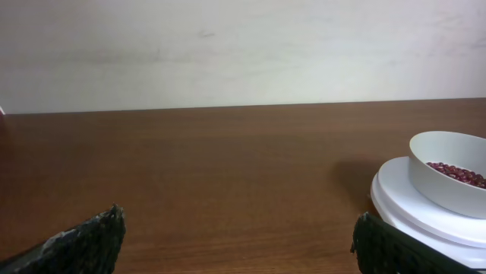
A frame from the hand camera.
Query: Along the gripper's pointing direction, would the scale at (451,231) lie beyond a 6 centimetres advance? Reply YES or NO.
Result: YES
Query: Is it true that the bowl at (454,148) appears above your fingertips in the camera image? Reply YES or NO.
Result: YES
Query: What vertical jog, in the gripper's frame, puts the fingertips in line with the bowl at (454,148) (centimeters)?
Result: 8.2 centimetres down
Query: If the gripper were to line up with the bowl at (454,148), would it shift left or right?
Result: right
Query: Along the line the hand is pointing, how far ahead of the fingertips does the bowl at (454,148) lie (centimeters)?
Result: 21.2 centimetres
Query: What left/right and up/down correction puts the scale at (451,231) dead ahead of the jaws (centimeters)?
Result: 21.3 centimetres to the right, 12.3 centimetres down
